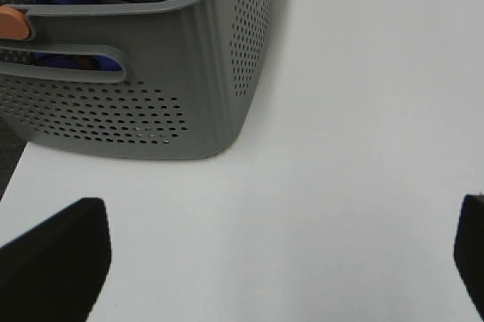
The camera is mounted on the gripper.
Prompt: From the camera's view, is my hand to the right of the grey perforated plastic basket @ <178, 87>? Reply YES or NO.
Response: YES

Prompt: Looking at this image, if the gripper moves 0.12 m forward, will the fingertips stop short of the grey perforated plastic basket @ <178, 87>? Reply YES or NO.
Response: YES

